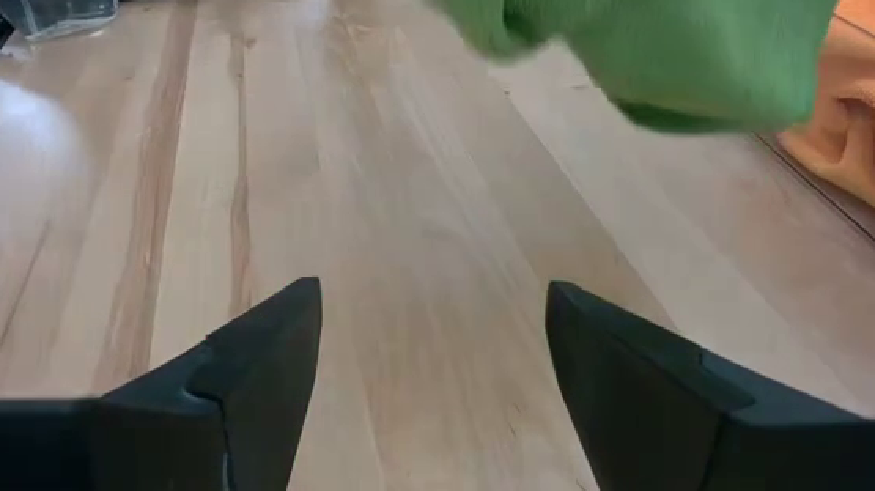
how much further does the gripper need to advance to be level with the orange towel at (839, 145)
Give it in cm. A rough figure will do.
About 18 cm

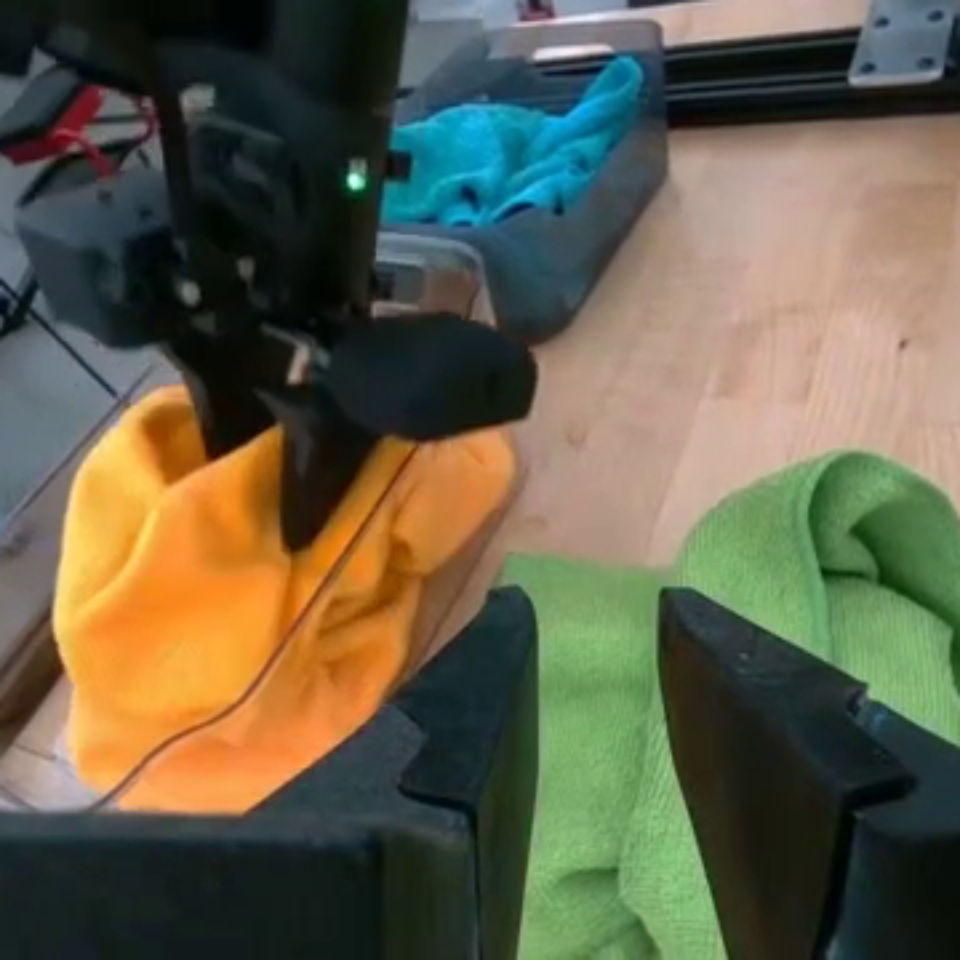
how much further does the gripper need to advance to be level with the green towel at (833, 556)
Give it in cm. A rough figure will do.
About 15 cm

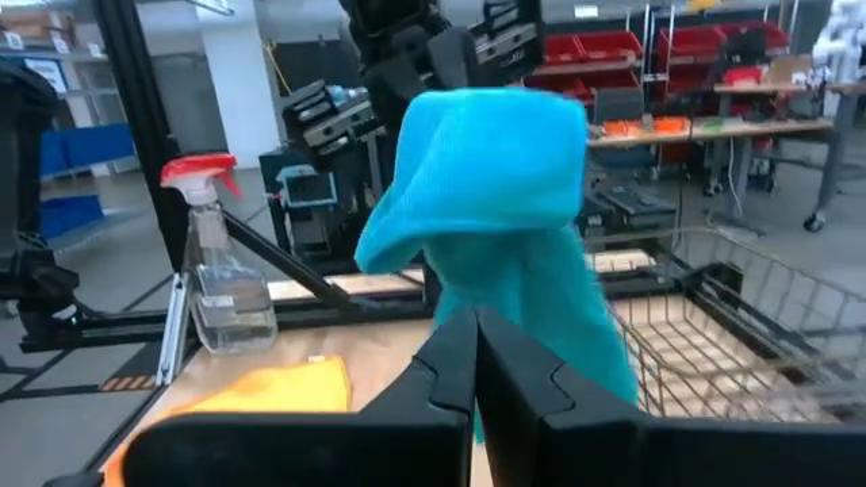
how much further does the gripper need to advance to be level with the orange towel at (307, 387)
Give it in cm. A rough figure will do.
About 29 cm

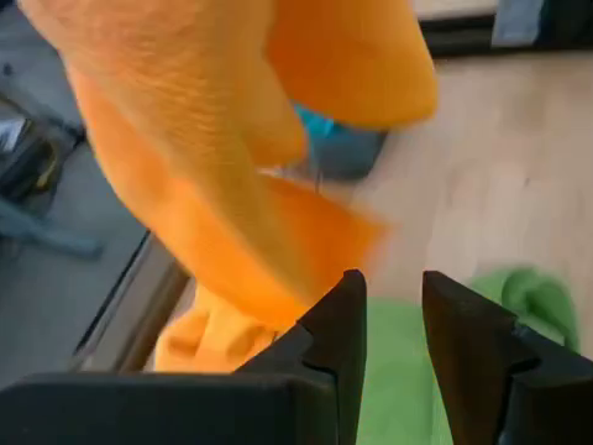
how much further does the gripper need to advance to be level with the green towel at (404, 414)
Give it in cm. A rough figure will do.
About 12 cm

